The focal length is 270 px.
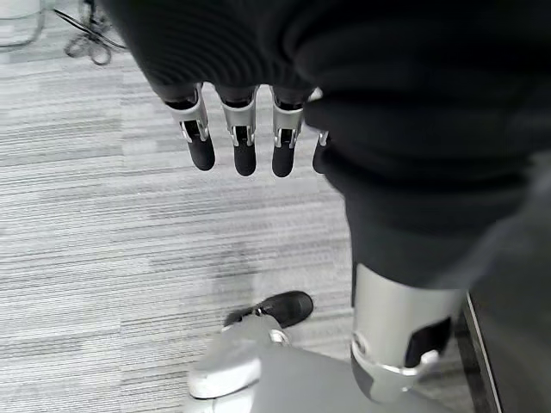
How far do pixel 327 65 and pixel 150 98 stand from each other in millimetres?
745

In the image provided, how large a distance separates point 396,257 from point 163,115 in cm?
70.9

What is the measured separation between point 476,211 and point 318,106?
4.5 cm

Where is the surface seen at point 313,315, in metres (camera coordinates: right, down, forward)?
(0.070, 0.189, 0.555)

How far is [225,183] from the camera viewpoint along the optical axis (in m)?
0.612

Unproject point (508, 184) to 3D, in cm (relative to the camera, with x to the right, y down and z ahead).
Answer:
(4.9, -0.8, 5.9)

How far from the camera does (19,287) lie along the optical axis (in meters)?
0.571

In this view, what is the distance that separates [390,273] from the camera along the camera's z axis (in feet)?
0.307

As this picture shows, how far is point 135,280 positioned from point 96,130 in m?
0.377

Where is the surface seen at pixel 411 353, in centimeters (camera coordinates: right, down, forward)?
(4.9, 4.8, 10.2)

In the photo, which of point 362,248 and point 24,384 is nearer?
point 362,248

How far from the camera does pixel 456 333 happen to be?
1.849ft

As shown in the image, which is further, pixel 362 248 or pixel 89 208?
pixel 89 208

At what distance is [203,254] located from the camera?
580 mm

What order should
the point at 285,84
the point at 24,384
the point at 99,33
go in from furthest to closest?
the point at 99,33, the point at 24,384, the point at 285,84

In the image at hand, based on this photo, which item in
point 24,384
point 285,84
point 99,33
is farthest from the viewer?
point 99,33

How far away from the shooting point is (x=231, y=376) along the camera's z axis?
252mm

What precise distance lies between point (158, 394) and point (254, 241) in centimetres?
33.7

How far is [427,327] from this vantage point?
0.313ft

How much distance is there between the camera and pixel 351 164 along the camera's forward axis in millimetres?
72

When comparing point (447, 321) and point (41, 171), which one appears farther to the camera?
point (41, 171)

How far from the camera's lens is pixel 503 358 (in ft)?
1.239
